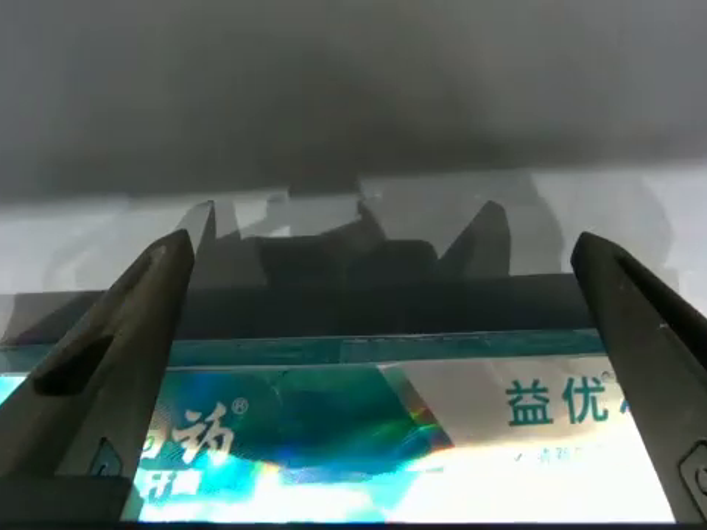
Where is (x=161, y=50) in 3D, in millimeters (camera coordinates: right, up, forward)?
(-63, 71, 162)

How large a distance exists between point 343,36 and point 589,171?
0.308 feet

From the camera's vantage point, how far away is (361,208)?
162 mm

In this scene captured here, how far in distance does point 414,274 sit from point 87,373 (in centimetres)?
10.4

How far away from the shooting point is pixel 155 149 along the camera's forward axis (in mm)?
160

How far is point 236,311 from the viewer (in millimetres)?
161

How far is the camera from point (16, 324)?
0.156 m

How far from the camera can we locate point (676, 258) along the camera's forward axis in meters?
0.162

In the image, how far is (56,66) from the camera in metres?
0.160

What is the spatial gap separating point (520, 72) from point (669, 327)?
10.7cm

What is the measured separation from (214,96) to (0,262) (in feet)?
0.287

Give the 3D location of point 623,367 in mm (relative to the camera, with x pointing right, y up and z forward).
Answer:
(58, -22, 104)

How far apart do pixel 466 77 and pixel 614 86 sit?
5.0 centimetres

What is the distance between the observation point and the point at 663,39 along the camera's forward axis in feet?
0.550

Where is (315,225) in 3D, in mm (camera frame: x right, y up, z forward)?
(-12, 13, 162)

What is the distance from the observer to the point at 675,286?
16.2cm

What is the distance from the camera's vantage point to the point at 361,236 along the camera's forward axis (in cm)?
16.2

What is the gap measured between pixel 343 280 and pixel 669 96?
0.126 metres
